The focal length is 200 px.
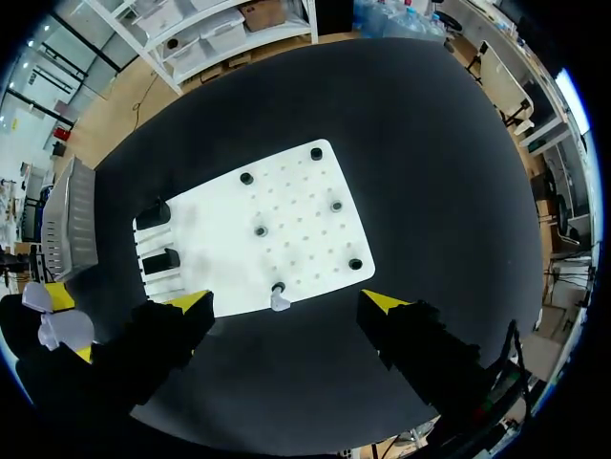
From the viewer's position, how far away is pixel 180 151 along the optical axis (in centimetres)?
24.6

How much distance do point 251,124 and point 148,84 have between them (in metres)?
2.245

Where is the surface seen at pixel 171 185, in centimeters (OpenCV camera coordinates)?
(-16.9, -5.1, 24.1)

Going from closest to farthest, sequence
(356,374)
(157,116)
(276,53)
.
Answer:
(356,374) → (157,116) → (276,53)

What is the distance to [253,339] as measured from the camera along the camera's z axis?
0.670 ft

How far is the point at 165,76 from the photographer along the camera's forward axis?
955 mm

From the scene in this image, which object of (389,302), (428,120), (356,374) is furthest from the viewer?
(428,120)

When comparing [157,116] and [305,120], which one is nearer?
[305,120]

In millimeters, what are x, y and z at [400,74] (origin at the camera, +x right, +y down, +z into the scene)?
(168, -232, 217)

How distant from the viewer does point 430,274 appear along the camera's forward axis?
187mm

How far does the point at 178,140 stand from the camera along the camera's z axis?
0.250 meters

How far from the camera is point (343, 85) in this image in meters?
0.225

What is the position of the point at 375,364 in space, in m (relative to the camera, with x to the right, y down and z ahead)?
(0.099, 0.170, 0.183)

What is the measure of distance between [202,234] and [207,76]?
5.031ft

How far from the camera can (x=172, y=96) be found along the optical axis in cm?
122.1

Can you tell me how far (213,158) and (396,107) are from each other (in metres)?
0.253

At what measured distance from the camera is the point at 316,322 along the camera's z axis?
199 millimetres

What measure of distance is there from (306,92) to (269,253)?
213 millimetres

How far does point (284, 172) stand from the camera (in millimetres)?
213

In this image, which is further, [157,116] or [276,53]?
[276,53]

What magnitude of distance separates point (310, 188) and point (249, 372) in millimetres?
236

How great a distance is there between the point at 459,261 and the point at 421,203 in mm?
92
